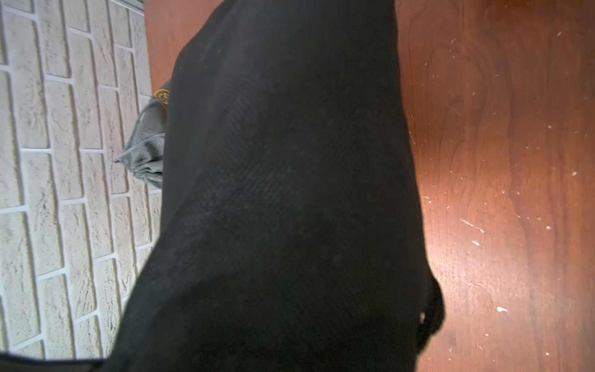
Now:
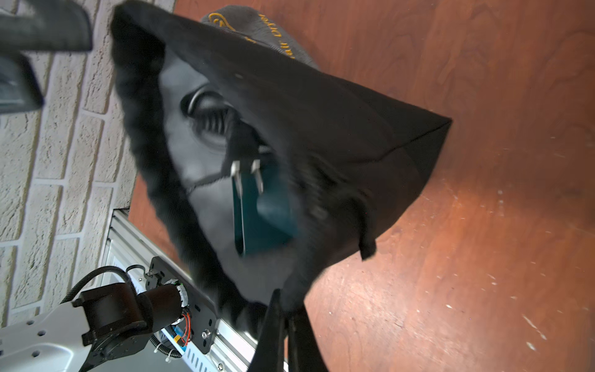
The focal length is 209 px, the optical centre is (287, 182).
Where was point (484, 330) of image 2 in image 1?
[438, 245]
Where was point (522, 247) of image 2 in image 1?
[438, 162]
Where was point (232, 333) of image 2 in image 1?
hidden
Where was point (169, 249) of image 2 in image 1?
hidden
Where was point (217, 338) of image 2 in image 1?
hidden
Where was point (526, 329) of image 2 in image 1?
[467, 230]
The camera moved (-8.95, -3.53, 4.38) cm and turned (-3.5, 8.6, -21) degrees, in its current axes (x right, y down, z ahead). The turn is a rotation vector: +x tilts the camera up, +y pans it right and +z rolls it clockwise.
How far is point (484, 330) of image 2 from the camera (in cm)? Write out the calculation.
Same point in image 1: (438, 245)
Lens distortion: small, but non-square pixels can throw off triangulation
Depth by eye: about 19.1 cm
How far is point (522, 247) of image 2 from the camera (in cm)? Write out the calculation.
Same point in image 1: (438, 162)
Lens distortion: small
Without the rotation = (438, 162) rotated by (3.5, -8.6, 21) degrees = (395, 197)
Shift in x = 395 - 522 = -127 px
Pixels from centre = 395 - 287 = 108 px
Depth = (focal length * move right - pixels from centre * move ahead) / shift = (209 * (-8.95) - 108 * 4.38) / (-127) = (-1870.55 - 473.04) / (-127) = -2343.59 / (-127) = 18.5 cm
